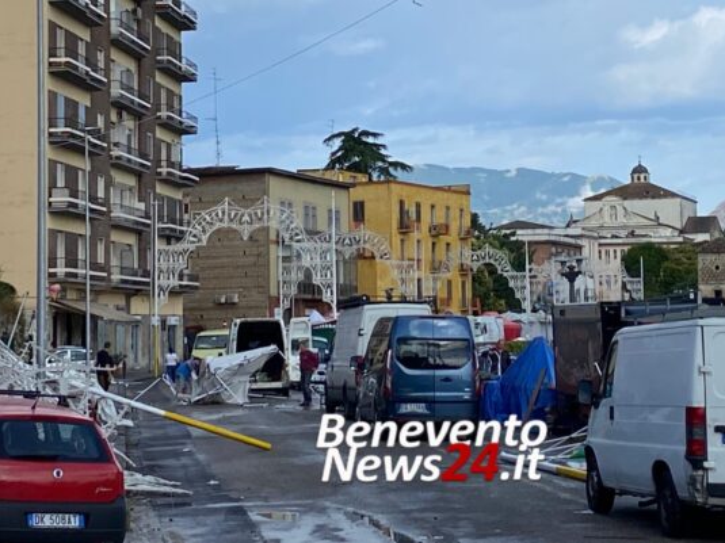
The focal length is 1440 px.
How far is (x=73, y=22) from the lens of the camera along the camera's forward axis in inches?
2682

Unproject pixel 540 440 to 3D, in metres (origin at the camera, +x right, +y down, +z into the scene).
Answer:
(3.31, 3.16, 26.78)

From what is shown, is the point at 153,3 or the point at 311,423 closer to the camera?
the point at 311,423

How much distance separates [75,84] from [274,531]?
55.6 m

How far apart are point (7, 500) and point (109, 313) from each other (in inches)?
2313

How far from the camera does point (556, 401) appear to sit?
28745 millimetres

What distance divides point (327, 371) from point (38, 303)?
44.8 ft

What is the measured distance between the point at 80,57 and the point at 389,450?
4584cm

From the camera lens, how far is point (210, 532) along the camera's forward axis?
50.5 ft

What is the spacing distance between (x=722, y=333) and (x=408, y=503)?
18.1 ft

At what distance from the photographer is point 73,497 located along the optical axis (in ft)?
41.3

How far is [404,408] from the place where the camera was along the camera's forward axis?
29.1 m

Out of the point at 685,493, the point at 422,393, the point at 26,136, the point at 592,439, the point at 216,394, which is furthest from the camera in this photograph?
the point at 26,136

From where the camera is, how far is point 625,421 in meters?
15.6

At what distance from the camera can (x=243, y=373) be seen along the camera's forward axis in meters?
43.0

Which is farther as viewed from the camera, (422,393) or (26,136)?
(26,136)

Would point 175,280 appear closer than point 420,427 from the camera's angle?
No

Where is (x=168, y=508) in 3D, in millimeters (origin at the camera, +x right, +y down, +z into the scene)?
(-2367, 2900, 17683)

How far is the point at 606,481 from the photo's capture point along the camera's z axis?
16.2 m

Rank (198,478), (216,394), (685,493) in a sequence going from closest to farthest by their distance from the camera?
(685,493) → (198,478) → (216,394)

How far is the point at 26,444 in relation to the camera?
12589 millimetres

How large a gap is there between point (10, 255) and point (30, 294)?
2.27 meters

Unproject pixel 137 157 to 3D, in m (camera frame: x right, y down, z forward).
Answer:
(-11.78, -5.97, 75.87)
